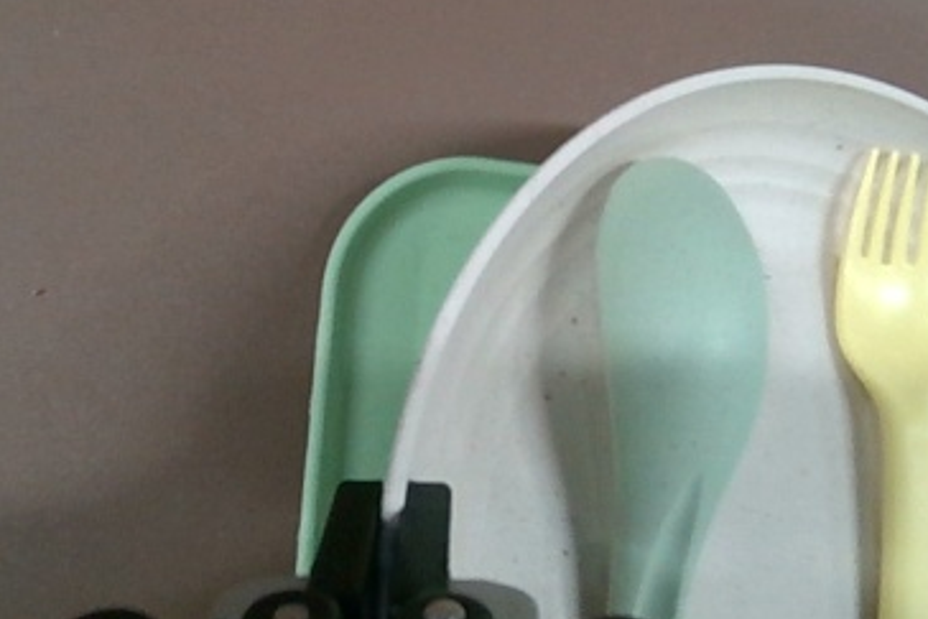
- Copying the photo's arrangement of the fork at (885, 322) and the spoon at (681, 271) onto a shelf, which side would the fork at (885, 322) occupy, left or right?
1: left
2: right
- 2
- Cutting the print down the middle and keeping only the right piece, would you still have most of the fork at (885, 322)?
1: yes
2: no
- 1
